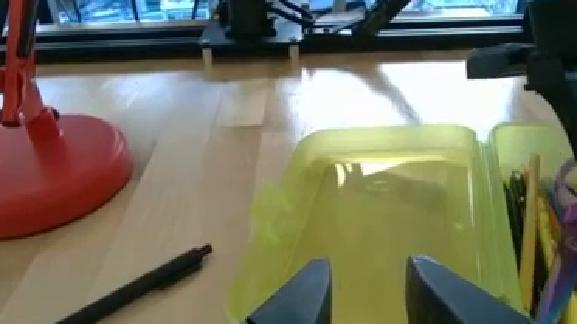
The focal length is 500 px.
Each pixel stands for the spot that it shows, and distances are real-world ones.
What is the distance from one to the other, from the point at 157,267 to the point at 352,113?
26.0cm

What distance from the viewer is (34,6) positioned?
396mm

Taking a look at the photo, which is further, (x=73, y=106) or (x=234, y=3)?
(x=234, y=3)

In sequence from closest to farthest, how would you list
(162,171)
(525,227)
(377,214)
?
(525,227)
(377,214)
(162,171)

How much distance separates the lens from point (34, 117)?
15.56 inches

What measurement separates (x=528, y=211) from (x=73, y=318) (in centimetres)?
28.0

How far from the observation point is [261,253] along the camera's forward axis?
32.5 cm

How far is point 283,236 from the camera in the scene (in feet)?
1.115

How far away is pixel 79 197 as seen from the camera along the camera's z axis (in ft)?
1.193

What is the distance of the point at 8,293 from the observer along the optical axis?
0.303 m

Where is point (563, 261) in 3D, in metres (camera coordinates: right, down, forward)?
(0.154, 0.055, 0.271)

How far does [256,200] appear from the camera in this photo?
37.7 centimetres

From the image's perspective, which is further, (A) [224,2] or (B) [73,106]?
(A) [224,2]

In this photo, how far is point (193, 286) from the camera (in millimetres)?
304

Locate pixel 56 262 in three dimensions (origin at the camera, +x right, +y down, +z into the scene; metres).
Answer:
(-0.150, 0.066, 0.326)

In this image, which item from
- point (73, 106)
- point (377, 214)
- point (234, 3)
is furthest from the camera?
point (234, 3)

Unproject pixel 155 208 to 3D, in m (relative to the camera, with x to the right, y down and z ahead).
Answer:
(-0.098, 0.035, 0.375)

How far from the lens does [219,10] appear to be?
0.671 meters

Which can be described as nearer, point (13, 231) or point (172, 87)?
point (13, 231)

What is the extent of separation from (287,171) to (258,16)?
300mm

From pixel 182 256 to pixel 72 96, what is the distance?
32.2cm

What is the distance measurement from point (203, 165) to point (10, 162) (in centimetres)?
14.6

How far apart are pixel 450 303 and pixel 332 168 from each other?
1.098 feet
